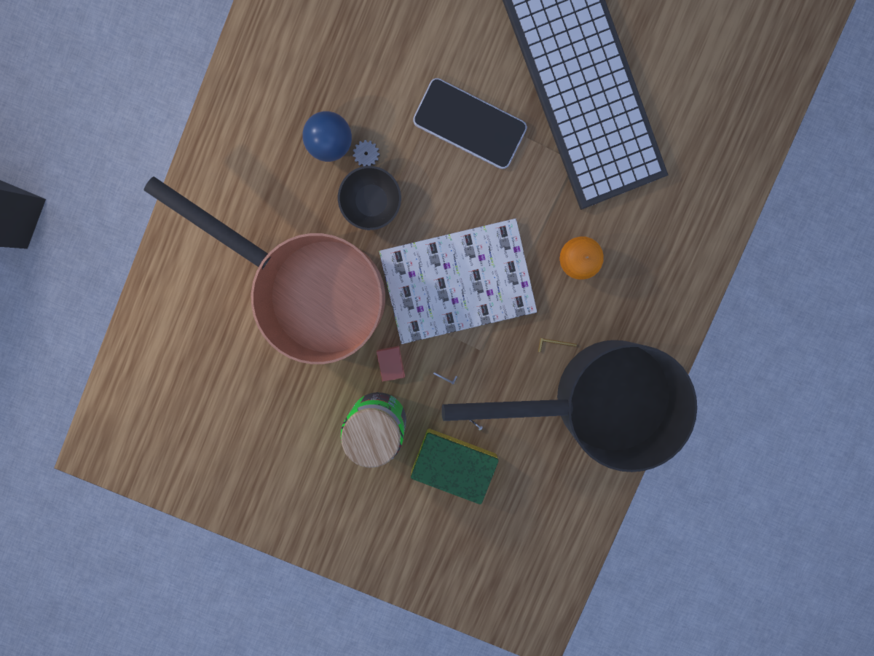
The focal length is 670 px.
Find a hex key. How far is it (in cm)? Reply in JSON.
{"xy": [554, 342], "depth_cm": 96.9}
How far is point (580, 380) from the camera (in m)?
0.973
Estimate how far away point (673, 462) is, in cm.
177.0
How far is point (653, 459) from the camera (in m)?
0.908
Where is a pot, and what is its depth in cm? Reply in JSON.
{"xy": [612, 405], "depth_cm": 97.6}
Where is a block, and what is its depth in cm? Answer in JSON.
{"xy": [390, 364], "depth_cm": 95.2}
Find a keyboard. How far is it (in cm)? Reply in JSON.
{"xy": [587, 96], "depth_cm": 93.3}
